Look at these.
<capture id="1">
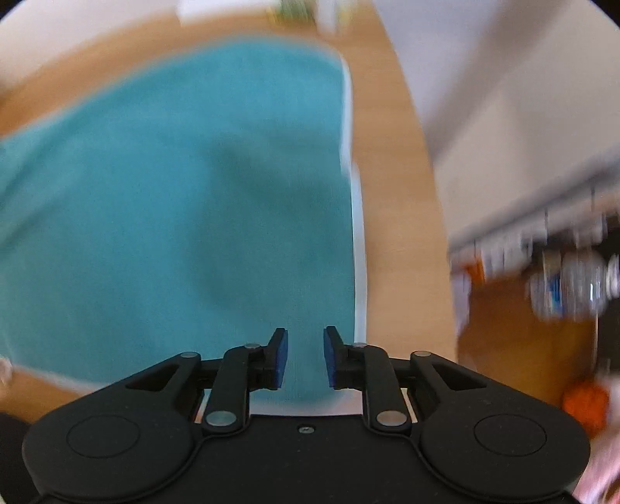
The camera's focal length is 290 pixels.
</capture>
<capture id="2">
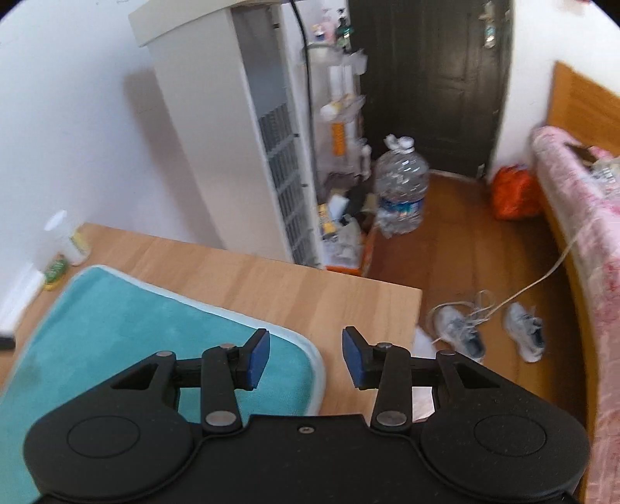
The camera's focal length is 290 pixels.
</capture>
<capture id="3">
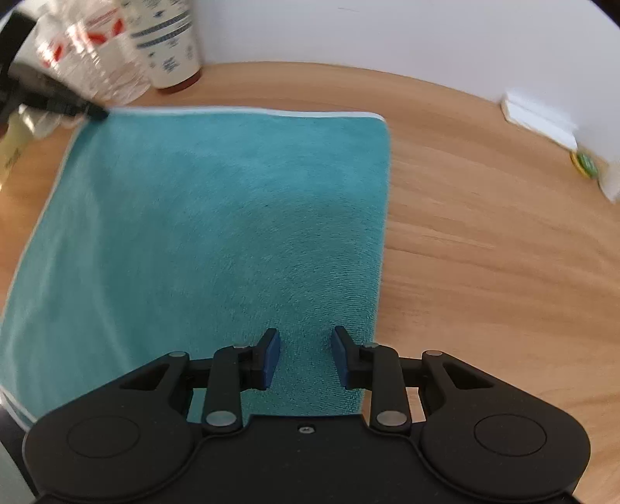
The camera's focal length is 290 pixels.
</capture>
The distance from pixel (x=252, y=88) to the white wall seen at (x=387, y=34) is 0.16 m.
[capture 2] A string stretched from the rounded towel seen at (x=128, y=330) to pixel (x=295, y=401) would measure 0.15 m.
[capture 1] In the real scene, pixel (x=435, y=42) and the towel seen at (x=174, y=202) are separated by 0.36 m, point to point.
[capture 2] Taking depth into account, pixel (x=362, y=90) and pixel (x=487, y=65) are 0.71 m apart.
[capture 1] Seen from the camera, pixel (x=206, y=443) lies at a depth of 0.05 m.
